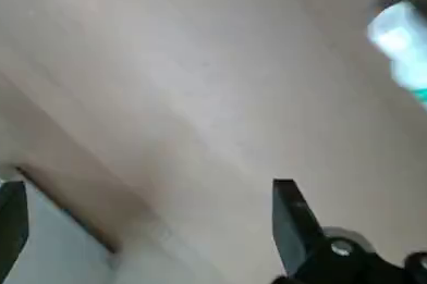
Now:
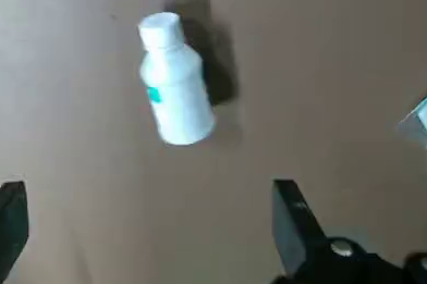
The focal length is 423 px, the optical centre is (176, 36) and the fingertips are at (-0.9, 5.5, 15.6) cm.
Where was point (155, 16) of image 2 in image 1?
[382, 19]
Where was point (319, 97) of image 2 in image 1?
out of view
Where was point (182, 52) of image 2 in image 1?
out of view
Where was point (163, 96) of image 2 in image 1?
out of view
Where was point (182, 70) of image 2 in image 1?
out of view
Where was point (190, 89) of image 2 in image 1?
out of view
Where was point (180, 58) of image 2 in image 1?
out of view
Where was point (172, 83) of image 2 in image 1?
out of view
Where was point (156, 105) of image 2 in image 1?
out of view
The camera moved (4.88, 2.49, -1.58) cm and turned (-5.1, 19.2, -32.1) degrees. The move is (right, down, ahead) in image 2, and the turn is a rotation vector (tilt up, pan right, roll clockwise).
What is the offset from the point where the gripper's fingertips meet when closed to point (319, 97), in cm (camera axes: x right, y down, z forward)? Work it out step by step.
Same point in image 1: out of view, so can't triangulate
Estimated depth ≈ 35.8 cm
Right of the camera = (x - centre x) * depth / focal length = (319 - 176) * 35.8 / 423 = 12.1 cm
Down from the camera = (y - centre y) * depth / focal length = (97 - 36) * 35.8 / 423 = 5.2 cm
From the fingertips = (right, down, depth) - fingertips = (12.1, 5.2, 35.8) - (-0.9, 5.5, 15.6) = (13.0, -0.3, 20.2) cm
Would closing now pinch that exact spot? no
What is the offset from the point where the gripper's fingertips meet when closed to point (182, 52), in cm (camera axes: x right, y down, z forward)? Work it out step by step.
Same point in image 1: out of view, so can't triangulate
Estimated depth ≈ 31.8 cm
Right of the camera = (x - centre x) * depth / focal length = (182 - 176) * 31.8 / 423 = 0.5 cm
Down from the camera = (y - centre y) * depth / focal length = (52 - 36) * 31.8 / 423 = 1.2 cm
From the fingertips = (right, down, depth) - fingertips = (0.5, 1.2, 31.8) - (-0.9, 5.5, 15.6) = (1.4, -4.3, 16.2) cm
Would closing now pinch that exact spot? no
